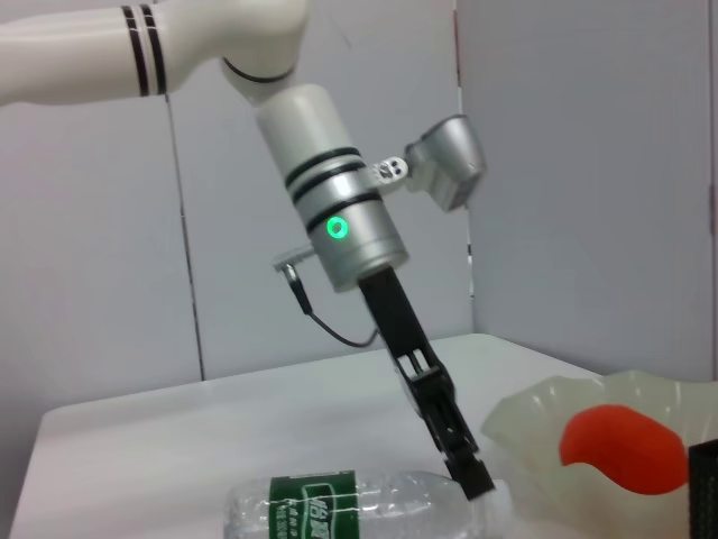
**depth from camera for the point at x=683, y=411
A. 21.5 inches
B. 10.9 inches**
A

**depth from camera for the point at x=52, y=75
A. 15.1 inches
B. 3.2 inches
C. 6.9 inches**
A

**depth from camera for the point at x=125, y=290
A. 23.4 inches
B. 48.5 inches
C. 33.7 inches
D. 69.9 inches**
C

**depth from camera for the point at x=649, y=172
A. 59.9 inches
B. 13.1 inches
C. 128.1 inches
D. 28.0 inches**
D

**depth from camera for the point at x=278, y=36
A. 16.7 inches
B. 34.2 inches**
A

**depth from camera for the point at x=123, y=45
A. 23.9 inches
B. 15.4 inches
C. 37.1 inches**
B

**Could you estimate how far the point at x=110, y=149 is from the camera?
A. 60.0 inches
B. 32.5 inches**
B

